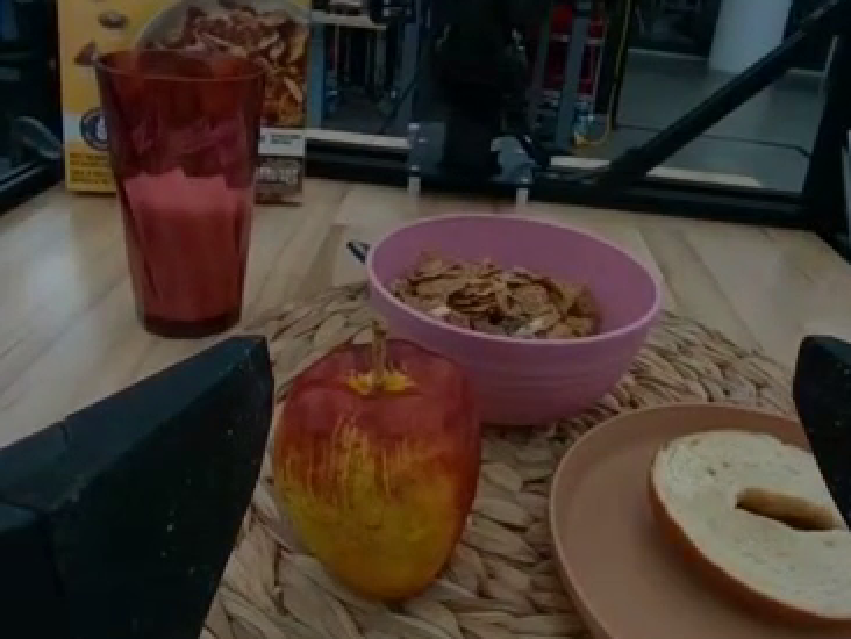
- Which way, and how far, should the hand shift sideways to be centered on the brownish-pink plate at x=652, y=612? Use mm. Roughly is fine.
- 53 mm right.
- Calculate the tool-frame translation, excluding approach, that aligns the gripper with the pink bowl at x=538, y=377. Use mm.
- 13 mm right, 114 mm down.
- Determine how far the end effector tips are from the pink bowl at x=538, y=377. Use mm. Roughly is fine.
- Approx. 227 mm.
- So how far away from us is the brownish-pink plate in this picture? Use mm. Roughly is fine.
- Approx. 284 mm.
